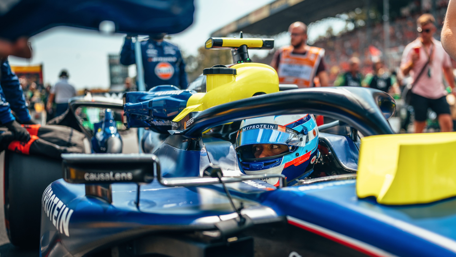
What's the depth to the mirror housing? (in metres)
1.46 meters

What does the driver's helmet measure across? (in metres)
0.27 meters

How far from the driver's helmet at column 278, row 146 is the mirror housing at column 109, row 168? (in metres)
0.83 meters

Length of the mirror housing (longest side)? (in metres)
0.26 meters

